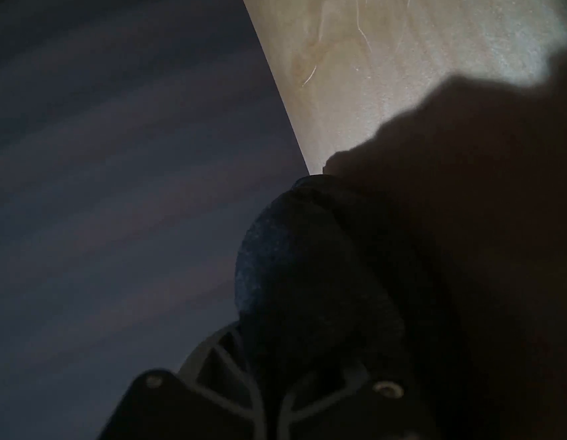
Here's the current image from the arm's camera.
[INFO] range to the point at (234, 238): 33 inches
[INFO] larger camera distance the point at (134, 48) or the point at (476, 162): the point at (134, 48)
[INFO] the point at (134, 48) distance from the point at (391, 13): 31 inches
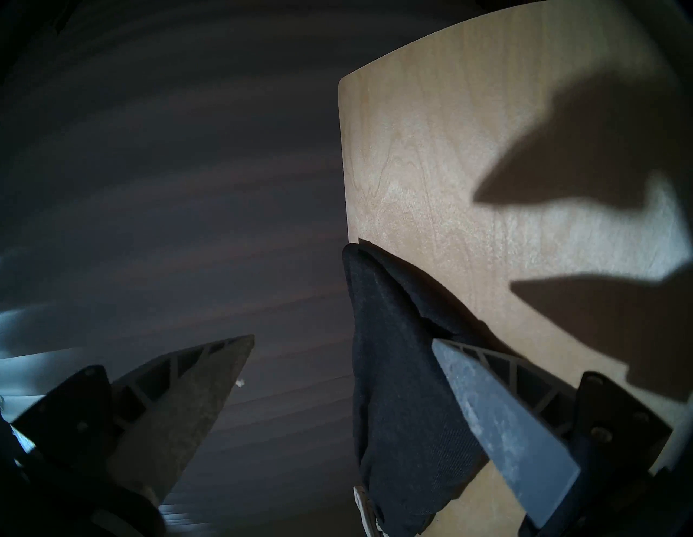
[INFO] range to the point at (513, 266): 5 inches
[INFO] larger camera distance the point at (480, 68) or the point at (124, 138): the point at (124, 138)
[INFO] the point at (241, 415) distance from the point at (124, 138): 47 inches
